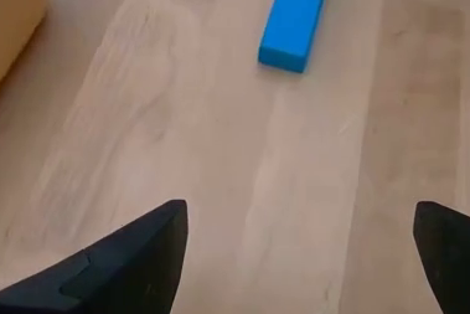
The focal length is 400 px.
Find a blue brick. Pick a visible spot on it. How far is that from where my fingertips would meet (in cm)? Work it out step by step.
Where the fingertips would meet: at (302, 226), depth ≈ 11.0 cm
Blue brick: at (284, 50), depth ≈ 19.7 cm
Forward = object depth − fingertip depth = 19.7 − 11.0 = 8.7 cm
Right of the fingertips ≈ -0.1 cm
Down from the fingertips ≈ -7.1 cm
Distance = √(forward² + right² + down²) = √(8.7² + (-0.1)² + (-7.1)²) = 11.2 cm
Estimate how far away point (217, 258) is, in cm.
17.2
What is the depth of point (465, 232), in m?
0.09
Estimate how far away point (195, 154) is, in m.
0.19
